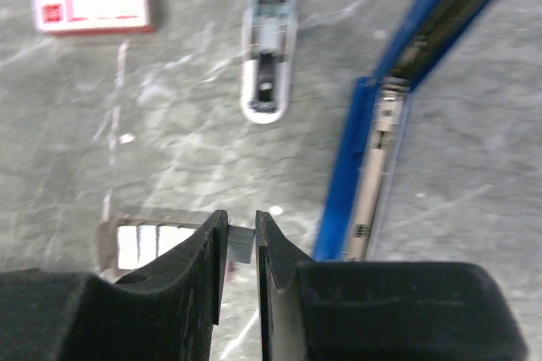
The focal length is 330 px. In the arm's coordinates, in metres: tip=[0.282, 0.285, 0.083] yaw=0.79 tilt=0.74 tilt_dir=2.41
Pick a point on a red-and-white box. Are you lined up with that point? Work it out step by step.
Red-and-white box: pixel (65, 16)
Spot straight below the gripper: (251, 192)
Gap right in the picture ≈ -0.112 m
Gap up in the picture ≈ 0.110 m
Picture right, in the arm's axes = (cos(yaw), sin(yaw)) = (cos(0.79), sin(0.79)) = (0.704, 0.710)
Picture up, in the arm's axes = (-sin(yaw), cos(yaw)) = (-0.710, 0.704)
Move = gap right × picture right + gap up × picture up = -0.112 × (0.704, 0.710) + 0.110 × (-0.710, 0.704) = (-0.157, -0.002) m
New position = tip + move = (0.282, 0.285) + (-0.157, -0.002) = (0.125, 0.283) m
Distance to move = √((-0.157)² + (-0.002)²) = 0.157 m
Lined up (within 0.02 m)? 0.157 ≥ 0.02, so no
